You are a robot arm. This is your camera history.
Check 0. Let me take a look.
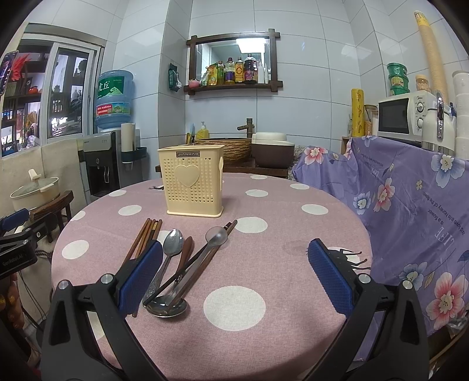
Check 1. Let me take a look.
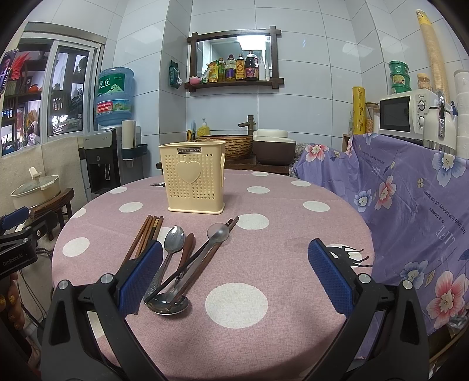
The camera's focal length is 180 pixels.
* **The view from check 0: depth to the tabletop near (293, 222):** 0.37 metres.
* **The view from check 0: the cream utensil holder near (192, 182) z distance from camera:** 0.38 metres.
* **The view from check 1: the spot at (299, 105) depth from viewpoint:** 1.21 metres.
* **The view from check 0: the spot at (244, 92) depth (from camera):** 1.26 metres.
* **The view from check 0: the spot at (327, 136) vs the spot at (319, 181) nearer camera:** The spot at (319, 181).
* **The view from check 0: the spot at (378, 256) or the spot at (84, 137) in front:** The spot at (378, 256).
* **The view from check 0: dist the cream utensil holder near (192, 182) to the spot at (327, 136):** 1.25 metres.
